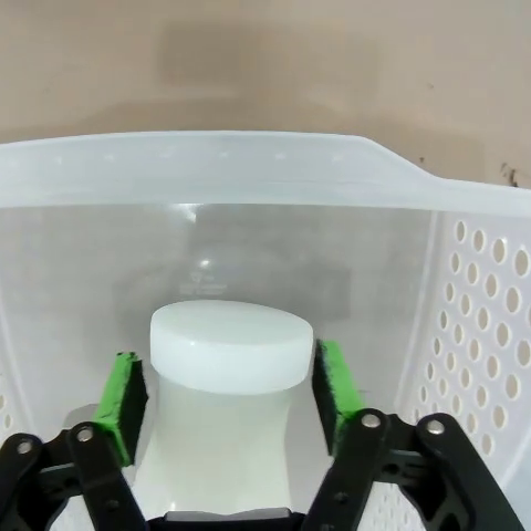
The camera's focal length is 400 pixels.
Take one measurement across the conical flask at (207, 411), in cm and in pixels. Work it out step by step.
Physical span ≈ 4.3 cm
Opposite edges: (157, 406), (287, 420)
Span in pixels = √((287 - 157)² + (420 - 406)²) = 131 px
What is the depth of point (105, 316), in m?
0.159
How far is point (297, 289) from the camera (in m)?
0.154
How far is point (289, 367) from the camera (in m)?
0.119
